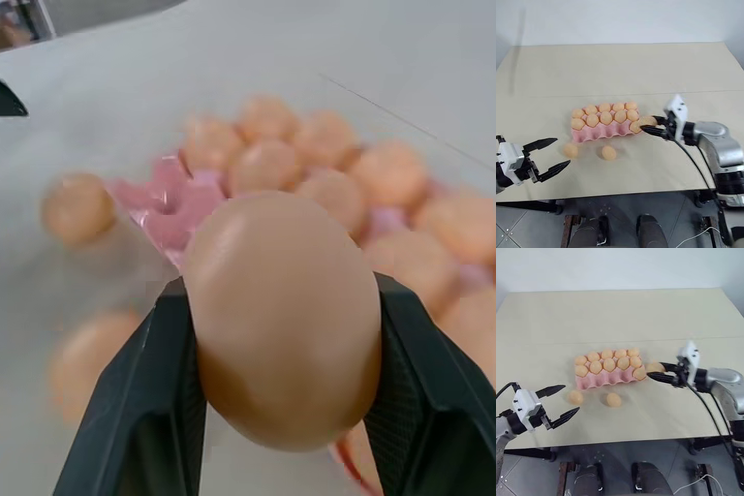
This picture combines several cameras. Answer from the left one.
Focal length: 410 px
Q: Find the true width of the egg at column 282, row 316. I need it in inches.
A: 1.3 in.
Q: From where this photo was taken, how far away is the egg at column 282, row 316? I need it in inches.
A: 2.6 in.
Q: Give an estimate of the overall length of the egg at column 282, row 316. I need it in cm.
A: 4.7 cm.
